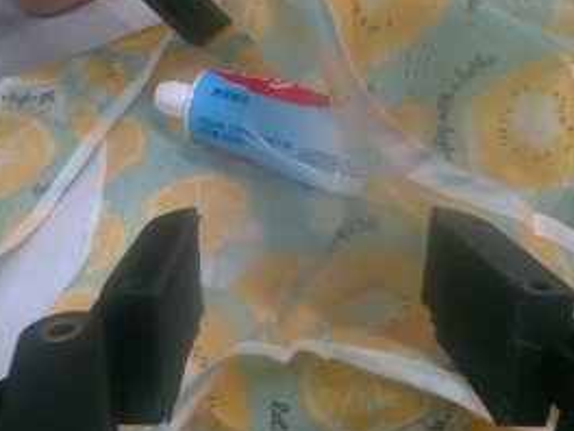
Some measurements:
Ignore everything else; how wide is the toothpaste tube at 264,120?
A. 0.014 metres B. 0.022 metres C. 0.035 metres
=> C. 0.035 metres
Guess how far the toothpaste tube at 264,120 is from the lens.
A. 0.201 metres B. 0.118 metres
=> A. 0.201 metres
